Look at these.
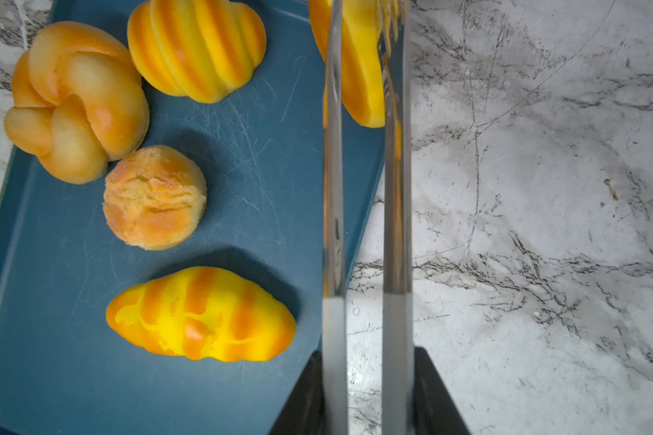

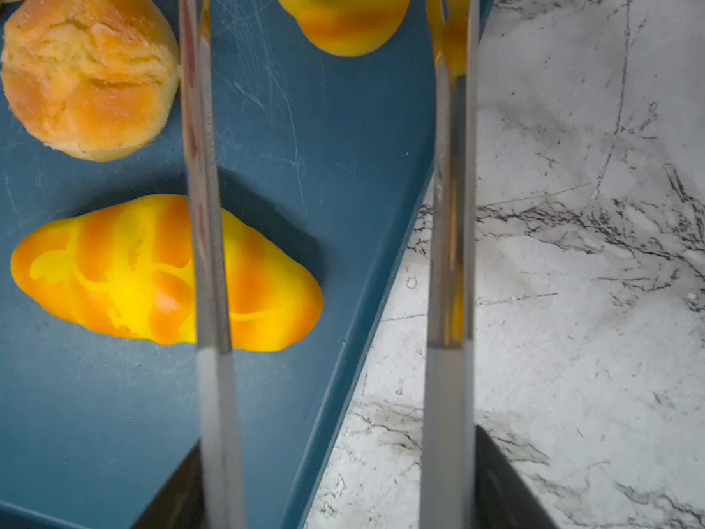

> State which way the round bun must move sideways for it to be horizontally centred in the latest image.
right
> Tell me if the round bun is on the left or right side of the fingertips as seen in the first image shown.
left
